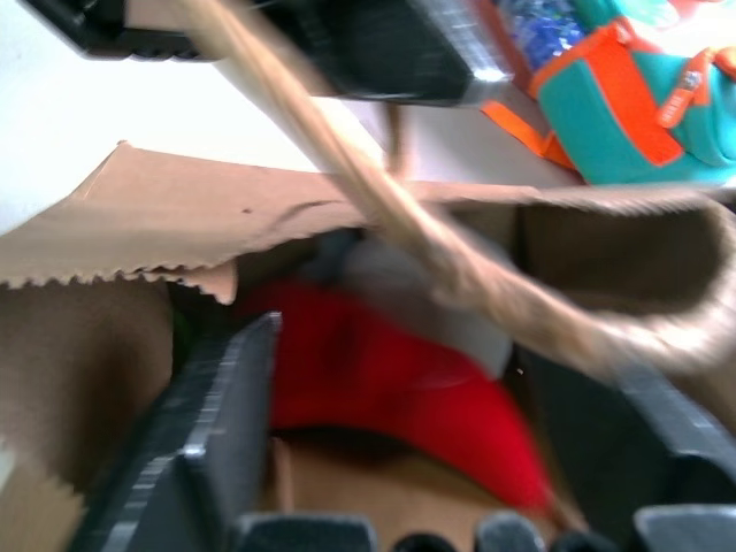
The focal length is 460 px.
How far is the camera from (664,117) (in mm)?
303

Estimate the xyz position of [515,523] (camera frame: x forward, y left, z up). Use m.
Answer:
(0.060, -0.021, -0.033)

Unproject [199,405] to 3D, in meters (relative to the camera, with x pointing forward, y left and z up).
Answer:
(0.063, 0.023, -0.018)

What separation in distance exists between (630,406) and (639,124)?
0.319 metres

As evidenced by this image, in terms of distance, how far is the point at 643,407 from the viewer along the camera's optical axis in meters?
0.064

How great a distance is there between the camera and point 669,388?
0.220 feet

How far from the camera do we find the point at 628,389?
67mm

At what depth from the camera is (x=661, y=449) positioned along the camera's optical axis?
0.061 meters

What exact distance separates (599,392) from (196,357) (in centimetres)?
6.4

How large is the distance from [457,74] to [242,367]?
57 millimetres

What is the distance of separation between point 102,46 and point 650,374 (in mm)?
122

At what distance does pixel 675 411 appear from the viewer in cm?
6.4

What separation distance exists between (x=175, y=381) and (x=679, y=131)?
0.359 metres

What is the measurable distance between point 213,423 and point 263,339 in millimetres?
26

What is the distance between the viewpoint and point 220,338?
7.8cm

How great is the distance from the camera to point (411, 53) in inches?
2.72

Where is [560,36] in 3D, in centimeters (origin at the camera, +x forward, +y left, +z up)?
(35.2, -15.6, 18.9)

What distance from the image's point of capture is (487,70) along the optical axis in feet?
0.224
